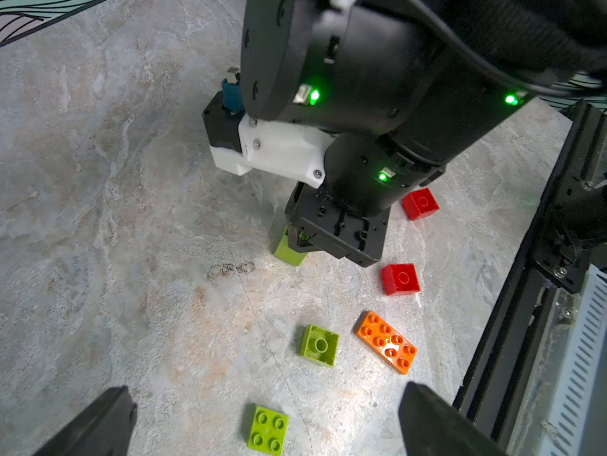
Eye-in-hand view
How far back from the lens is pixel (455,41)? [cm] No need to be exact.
about 11 cm

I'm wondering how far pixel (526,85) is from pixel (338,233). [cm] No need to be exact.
about 12 cm

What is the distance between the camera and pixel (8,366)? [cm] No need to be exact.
about 22 cm

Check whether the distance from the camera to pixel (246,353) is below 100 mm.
nope

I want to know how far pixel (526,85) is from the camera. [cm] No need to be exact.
about 12 cm

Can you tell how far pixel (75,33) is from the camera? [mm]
about 380 mm

